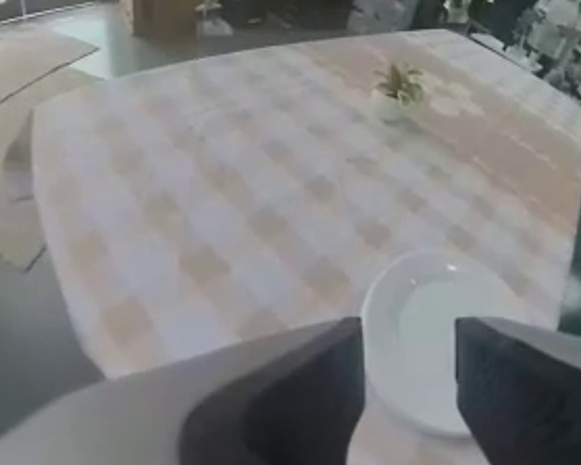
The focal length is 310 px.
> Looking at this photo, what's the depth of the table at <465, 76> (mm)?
587 mm.
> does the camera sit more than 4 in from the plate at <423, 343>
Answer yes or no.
Yes.
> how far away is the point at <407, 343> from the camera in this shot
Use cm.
23.1 cm.
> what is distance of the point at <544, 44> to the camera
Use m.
1.713 m.
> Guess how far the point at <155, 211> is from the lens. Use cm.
29.0 cm.
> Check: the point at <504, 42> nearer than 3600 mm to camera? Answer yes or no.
Yes.
